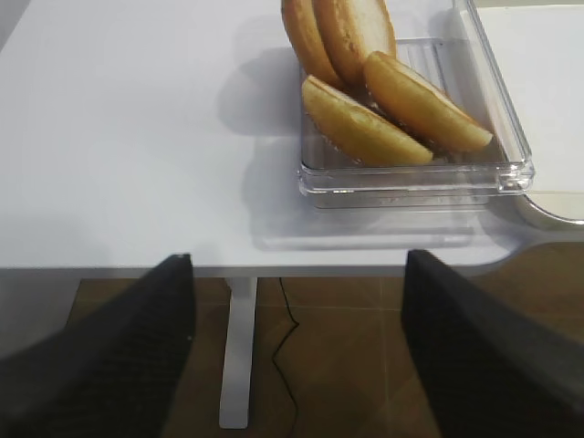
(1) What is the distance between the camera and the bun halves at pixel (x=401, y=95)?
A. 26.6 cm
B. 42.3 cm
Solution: A
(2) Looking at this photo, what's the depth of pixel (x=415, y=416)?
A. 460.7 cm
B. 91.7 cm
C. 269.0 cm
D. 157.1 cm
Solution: B
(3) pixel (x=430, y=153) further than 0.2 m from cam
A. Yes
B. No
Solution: A
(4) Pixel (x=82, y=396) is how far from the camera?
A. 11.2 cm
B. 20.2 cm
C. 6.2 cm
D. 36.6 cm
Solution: C
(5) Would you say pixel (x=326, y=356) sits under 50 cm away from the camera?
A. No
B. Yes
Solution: A
